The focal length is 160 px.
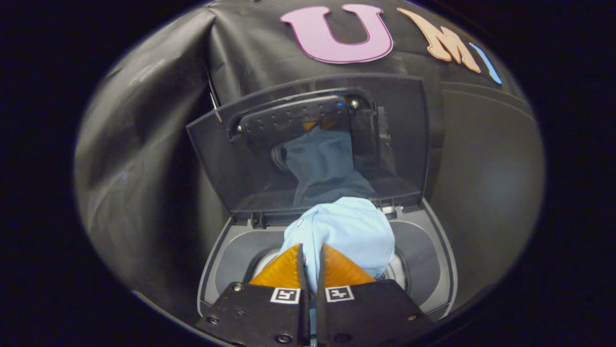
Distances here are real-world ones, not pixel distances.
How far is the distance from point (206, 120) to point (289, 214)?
0.22 metres

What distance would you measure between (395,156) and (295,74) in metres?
0.37

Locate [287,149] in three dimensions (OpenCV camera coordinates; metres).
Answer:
(-0.026, -0.035, 0.203)

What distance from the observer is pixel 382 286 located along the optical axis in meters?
0.06

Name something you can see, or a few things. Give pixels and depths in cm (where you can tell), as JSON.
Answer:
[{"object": "raised lid", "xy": [408, 143], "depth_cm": 18.2}, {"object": "light blue garment", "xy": [346, 232]}, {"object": "washing machine", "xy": [428, 256], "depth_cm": 14.9}]

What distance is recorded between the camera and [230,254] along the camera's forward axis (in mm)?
225

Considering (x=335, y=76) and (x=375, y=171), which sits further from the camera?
(x=375, y=171)

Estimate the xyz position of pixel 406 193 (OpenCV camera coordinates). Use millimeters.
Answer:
(157, 35, 220)

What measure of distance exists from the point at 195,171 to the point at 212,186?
0.14m

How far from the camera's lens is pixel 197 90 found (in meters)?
0.30

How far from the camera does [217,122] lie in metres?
0.19

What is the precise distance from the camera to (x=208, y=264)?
0.18 meters

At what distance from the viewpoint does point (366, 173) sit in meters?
0.21

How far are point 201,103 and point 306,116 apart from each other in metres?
0.35

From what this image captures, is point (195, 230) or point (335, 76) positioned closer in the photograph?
point (335, 76)

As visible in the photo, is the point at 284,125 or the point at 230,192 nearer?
the point at 284,125

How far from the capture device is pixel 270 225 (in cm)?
26.8

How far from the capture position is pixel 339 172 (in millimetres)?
216
